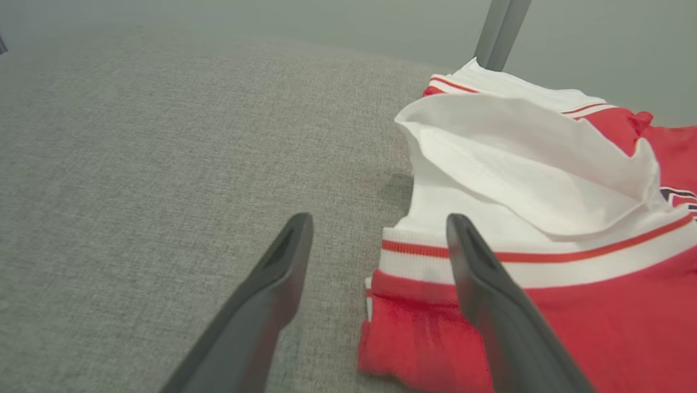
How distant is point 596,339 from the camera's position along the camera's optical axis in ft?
0.415

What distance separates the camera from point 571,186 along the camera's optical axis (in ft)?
0.511

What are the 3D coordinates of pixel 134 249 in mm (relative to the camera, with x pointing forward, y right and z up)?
(149, -91, -23)

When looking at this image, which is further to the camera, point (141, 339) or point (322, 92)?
point (322, 92)

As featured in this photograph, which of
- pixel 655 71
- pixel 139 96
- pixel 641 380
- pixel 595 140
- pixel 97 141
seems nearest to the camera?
pixel 641 380

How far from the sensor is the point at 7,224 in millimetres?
153

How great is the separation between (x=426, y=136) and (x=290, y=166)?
78 mm

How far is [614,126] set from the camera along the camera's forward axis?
0.237m

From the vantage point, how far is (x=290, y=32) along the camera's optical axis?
2.109 feet

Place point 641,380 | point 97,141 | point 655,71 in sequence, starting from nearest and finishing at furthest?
point 641,380 → point 97,141 → point 655,71

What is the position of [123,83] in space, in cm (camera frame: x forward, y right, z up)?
(24.7, -15.8, 8.0)

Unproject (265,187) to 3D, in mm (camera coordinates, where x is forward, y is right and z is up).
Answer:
(180, -42, 5)

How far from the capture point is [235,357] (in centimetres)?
6.5

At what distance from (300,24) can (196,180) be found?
54.9 centimetres

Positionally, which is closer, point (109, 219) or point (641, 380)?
point (641, 380)

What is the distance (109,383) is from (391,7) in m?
0.645

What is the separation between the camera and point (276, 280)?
8.0 cm

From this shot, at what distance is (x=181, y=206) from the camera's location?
16.7 centimetres

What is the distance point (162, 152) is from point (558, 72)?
714 mm

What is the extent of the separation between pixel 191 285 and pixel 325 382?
66 mm

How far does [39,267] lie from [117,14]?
71.0cm

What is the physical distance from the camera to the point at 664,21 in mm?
548

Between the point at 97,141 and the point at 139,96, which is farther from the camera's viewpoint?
the point at 139,96
